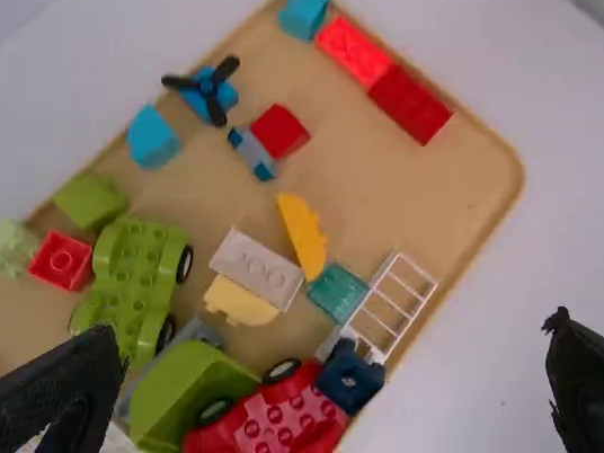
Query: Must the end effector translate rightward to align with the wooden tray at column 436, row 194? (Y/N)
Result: Y
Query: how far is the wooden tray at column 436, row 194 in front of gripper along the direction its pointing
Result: about 25.0 cm
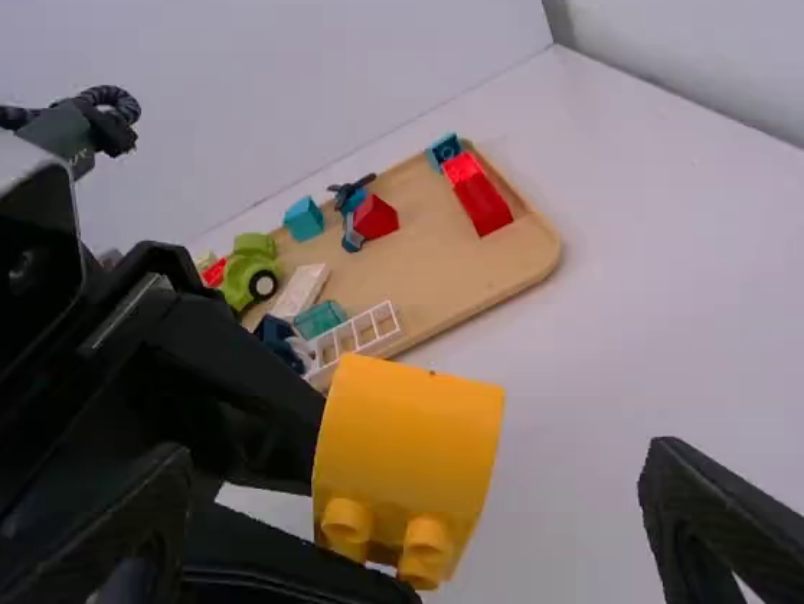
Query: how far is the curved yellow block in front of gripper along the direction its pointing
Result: about 0.7 cm
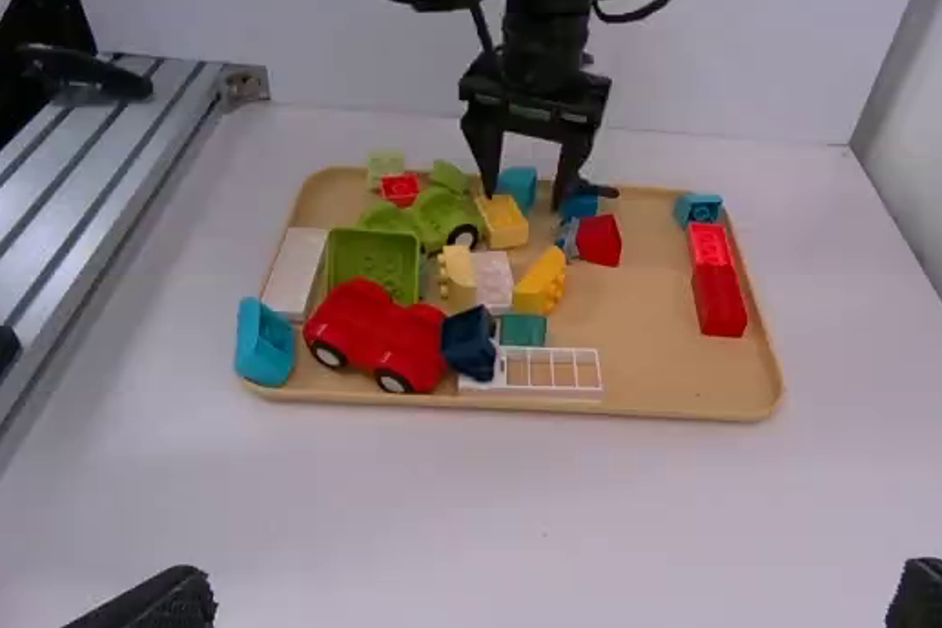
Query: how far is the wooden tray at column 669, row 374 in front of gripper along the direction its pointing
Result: about 38.5 cm
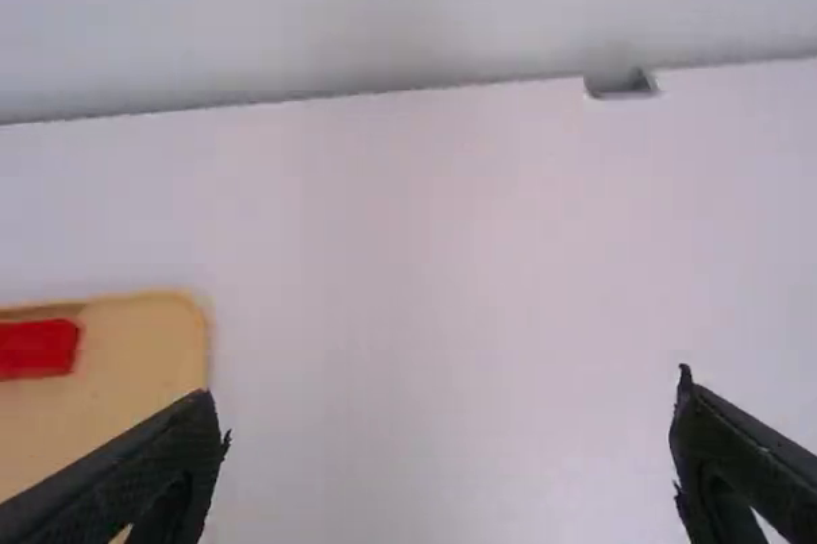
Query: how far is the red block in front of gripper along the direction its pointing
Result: about 18.6 cm
